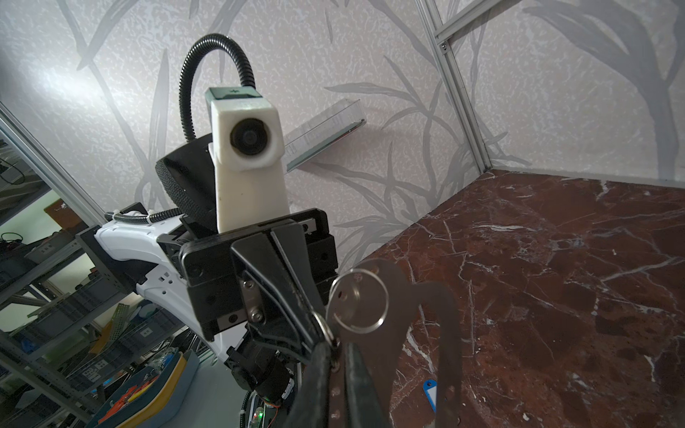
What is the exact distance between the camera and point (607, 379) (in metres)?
0.261

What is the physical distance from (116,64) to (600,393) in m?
1.016

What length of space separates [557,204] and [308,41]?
2.237 feet

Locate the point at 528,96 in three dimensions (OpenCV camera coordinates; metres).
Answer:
(0.452, -0.260, 0.558)

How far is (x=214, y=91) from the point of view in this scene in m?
0.129

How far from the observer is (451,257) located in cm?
53.2

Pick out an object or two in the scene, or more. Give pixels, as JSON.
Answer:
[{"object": "larger ring", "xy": [358, 300]}, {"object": "small silver ring", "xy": [323, 327]}]

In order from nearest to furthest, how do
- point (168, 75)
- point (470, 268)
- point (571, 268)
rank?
point (571, 268) < point (470, 268) < point (168, 75)

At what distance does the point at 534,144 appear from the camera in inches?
23.97

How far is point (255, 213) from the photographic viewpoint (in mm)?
166

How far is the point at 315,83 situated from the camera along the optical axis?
26.31 inches

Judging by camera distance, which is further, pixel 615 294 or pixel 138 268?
pixel 138 268

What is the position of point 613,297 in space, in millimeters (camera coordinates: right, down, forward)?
(367, 100, 315)

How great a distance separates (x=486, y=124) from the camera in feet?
2.329

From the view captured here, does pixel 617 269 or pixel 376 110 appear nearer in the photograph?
pixel 617 269

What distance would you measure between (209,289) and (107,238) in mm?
304

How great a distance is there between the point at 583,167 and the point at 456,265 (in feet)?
1.170

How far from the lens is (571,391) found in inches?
10.57
